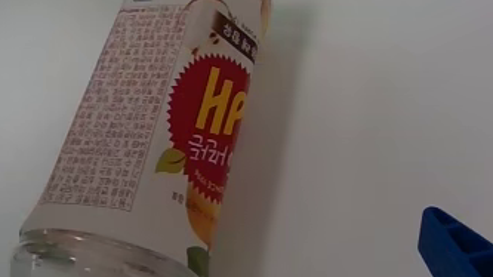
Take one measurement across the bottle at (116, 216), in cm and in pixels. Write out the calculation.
Physical size: about 5.9 cm
Edge pixels: (44, 192), (210, 247)
Size in pixels = sqrt((210 - 44)^2 + (247 - 192)^2) = 175 px
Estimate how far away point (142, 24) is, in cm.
23.1
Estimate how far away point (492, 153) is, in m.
0.22
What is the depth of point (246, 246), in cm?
23.1
